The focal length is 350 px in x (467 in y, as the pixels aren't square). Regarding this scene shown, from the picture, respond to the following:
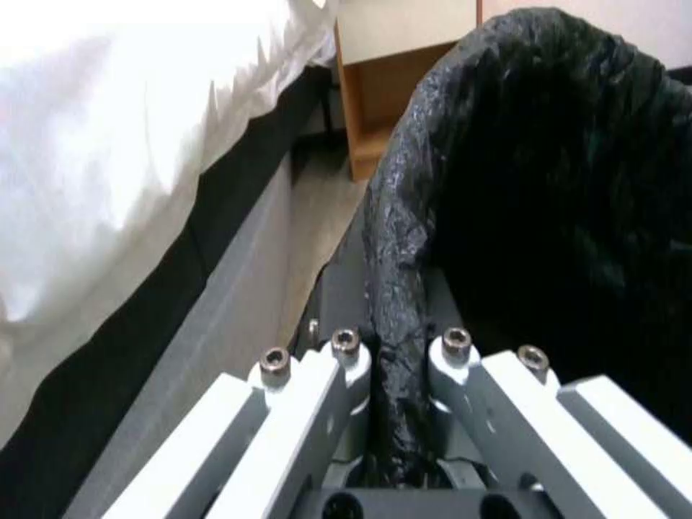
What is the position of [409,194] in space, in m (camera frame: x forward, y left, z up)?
(0.110, -0.020, 0.015)

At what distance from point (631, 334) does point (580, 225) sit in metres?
0.06

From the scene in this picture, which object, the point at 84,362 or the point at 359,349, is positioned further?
the point at 84,362

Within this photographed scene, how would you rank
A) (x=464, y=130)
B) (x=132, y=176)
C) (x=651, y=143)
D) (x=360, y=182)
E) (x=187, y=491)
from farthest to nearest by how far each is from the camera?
(x=360, y=182)
(x=132, y=176)
(x=651, y=143)
(x=464, y=130)
(x=187, y=491)

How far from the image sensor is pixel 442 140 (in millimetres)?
120

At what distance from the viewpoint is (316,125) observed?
139.7 centimetres

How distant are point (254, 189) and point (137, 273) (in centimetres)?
35.7

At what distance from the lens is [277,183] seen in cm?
77.4

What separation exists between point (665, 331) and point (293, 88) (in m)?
0.81

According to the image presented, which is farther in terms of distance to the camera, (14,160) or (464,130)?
(14,160)

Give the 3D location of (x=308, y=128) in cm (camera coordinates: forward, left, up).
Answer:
(140.5, 15.0, 38.7)

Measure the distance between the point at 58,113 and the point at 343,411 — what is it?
24.8 cm

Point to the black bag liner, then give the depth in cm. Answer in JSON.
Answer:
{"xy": [397, 289], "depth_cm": 9.9}

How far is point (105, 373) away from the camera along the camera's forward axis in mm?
324

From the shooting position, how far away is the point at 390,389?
9.1cm

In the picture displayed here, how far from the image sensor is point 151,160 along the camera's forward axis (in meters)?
0.29

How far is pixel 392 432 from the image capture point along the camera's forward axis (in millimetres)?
89

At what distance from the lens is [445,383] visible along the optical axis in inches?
3.48
